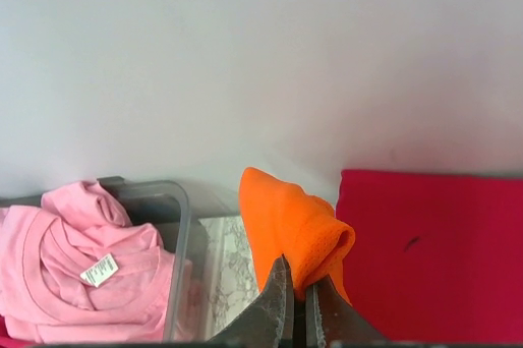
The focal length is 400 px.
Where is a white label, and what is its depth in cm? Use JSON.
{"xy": [104, 269], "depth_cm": 44.8}
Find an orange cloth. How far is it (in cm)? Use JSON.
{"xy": [290, 223], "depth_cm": 13.7}
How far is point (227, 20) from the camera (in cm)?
23.4
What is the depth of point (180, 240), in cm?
40.1
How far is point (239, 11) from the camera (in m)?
0.228
